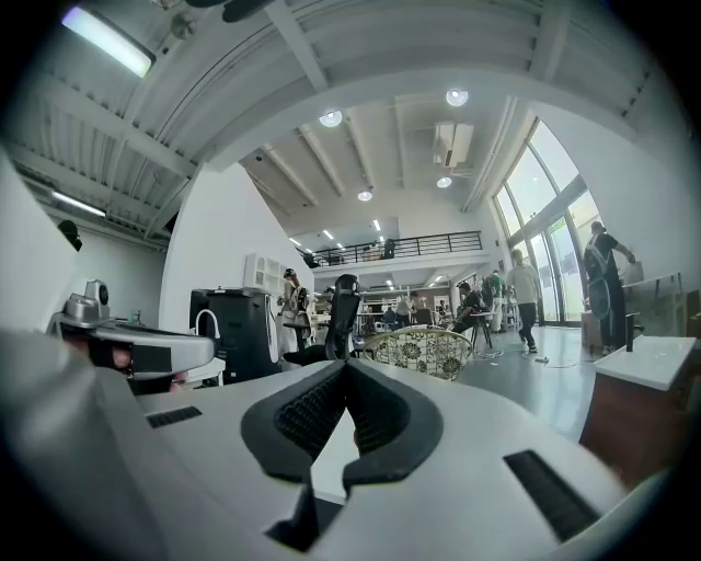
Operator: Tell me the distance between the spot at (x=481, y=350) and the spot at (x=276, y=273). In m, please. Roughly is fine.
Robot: 4.2 m
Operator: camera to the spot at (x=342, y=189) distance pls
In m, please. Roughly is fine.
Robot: 6.4 m
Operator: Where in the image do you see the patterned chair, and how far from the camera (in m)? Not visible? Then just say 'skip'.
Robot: (x=422, y=352), 0.6 m
